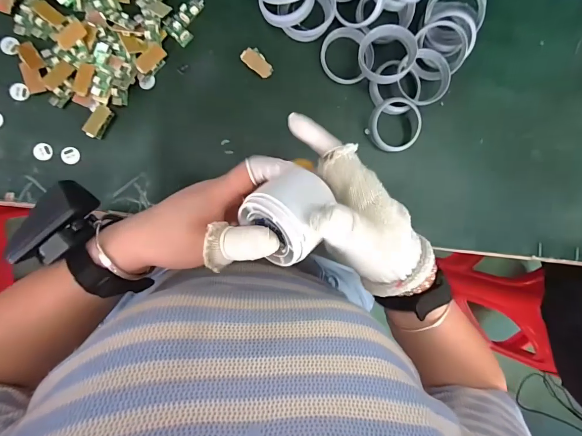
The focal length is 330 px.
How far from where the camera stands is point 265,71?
36.3cm

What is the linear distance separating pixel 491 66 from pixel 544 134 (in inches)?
4.21

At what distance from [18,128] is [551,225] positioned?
2.019ft

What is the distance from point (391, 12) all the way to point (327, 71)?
0.349 ft

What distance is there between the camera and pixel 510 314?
929 millimetres

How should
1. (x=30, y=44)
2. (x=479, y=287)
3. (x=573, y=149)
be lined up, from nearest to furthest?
(x=30, y=44) → (x=573, y=149) → (x=479, y=287)

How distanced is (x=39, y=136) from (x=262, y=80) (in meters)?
0.234

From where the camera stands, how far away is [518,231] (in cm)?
42.2

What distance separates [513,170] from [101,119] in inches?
18.88

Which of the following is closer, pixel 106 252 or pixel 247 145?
pixel 106 252

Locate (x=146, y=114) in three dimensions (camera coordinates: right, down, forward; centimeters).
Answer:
(-15.3, -10.9, 35.4)

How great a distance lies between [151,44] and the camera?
1.118ft

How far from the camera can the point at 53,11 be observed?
1.100ft

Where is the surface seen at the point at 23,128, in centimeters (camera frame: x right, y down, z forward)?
(-26.9, -9.0, 33.7)

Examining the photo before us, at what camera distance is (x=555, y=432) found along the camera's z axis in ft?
4.838

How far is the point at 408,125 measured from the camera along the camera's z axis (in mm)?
395

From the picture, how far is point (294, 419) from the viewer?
0.673 feet

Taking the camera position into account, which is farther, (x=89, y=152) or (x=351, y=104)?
(x=351, y=104)

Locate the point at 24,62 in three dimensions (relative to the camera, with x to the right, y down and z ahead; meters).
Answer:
(-0.263, -0.154, 0.331)

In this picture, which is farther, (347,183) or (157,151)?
(157,151)

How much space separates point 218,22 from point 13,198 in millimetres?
274

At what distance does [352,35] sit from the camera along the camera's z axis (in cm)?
37.7

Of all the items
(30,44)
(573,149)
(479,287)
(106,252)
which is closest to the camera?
(106,252)
